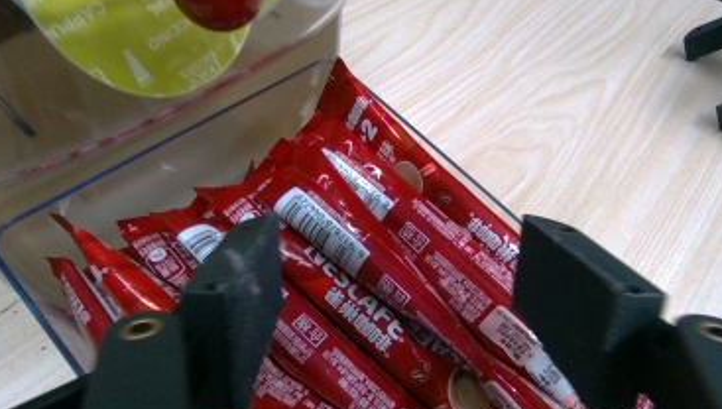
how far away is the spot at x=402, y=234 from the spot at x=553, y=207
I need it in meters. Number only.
0.138
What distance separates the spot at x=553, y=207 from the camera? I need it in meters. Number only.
0.237
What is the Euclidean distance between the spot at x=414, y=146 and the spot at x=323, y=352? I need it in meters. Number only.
0.075
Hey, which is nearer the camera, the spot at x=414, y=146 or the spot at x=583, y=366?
spot at x=583, y=366
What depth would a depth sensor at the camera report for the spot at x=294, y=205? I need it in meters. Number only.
0.133
